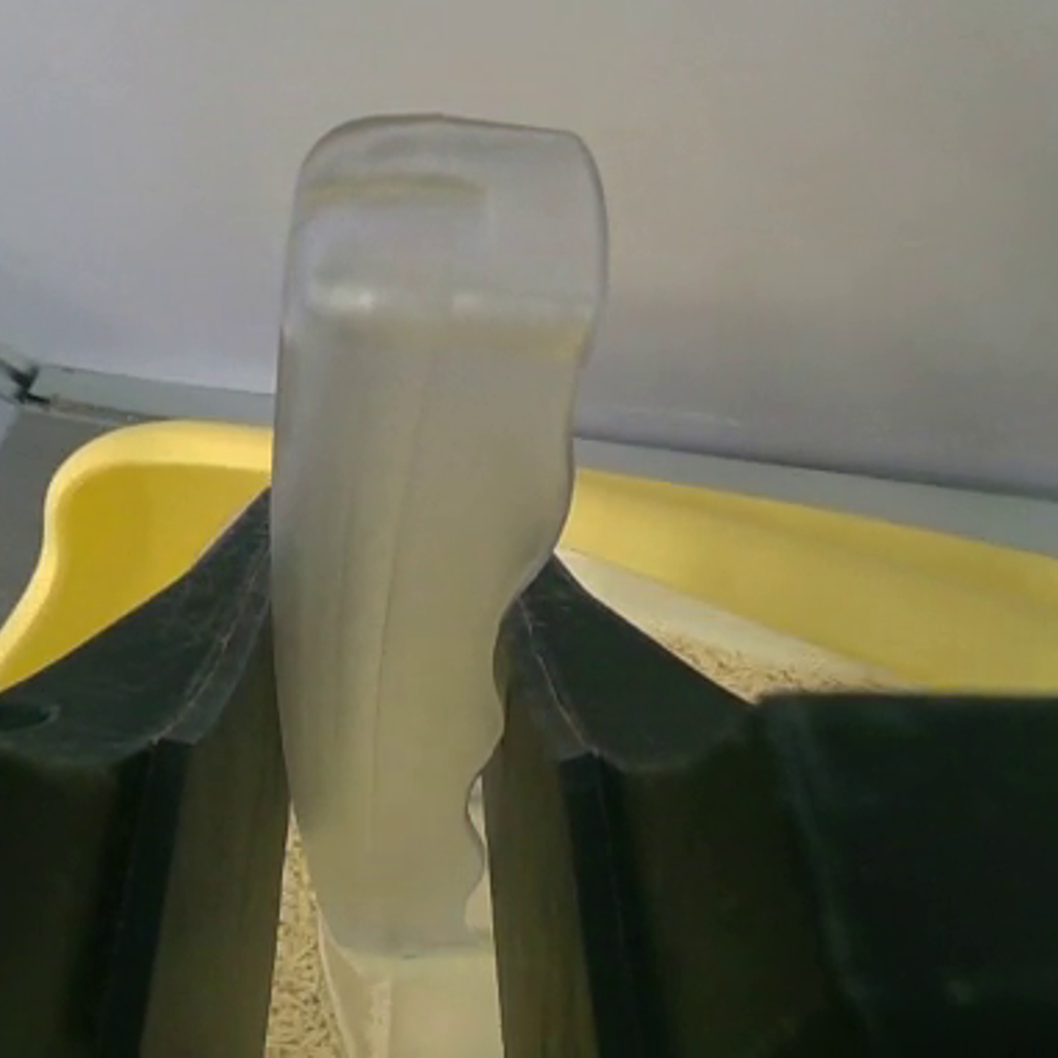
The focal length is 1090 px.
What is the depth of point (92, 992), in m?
0.059
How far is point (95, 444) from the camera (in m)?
0.322
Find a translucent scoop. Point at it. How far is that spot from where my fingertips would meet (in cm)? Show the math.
Where the fingertips would meet: at (388, 522), depth ≈ 14.9 cm
Translucent scoop: at (450, 239), depth ≈ 9.6 cm
Ahead = object depth - fingertip depth = 9.6 - 14.9 = -5.3 cm
Right of the fingertips ≈ 0.6 cm
Down from the fingertips ≈ -3.1 cm
Distance = sqrt(ahead^2 + right^2 + down^2) = sqrt((-5.3)^2 + 0.6^2 + (-3.1)^2) = 6.2 cm
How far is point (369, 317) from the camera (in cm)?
9.4
